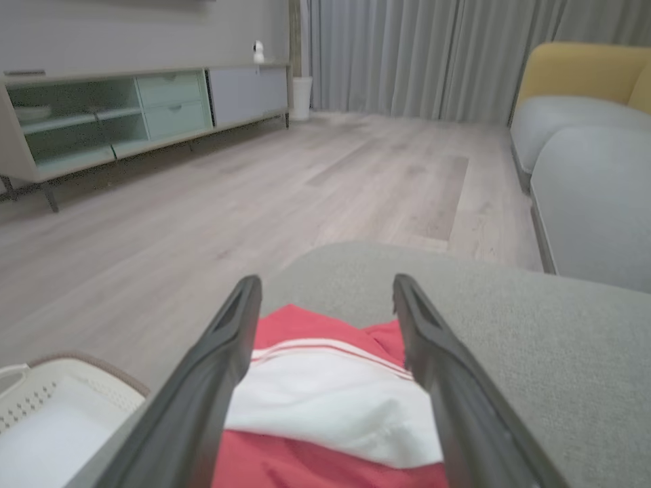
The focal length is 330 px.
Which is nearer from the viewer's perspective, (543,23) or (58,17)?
(58,17)

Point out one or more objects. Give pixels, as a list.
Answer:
- white laundry basket (13, 427)
- long low cabinet (94, 123)
- garment (325, 393)

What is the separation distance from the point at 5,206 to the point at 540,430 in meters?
1.916

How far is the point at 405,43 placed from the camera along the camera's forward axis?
3.168 metres

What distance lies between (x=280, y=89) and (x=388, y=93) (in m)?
1.327

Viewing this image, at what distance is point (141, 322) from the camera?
2.561ft

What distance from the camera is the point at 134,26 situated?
176.6 centimetres

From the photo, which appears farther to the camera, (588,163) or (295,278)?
(588,163)

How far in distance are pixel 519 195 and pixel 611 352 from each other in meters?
1.521

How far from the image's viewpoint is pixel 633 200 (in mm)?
602

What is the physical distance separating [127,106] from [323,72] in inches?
96.92

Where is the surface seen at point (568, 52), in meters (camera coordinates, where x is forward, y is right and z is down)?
(2.100, 1.549, -1.223)

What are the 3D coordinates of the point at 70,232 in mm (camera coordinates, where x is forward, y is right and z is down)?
(1175, -914, -43)

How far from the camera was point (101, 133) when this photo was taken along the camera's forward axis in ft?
5.249

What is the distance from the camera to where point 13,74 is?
3.814 ft

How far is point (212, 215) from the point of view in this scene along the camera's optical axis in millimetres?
1309

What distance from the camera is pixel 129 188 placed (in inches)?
61.39

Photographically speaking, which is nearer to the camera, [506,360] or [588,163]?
[506,360]
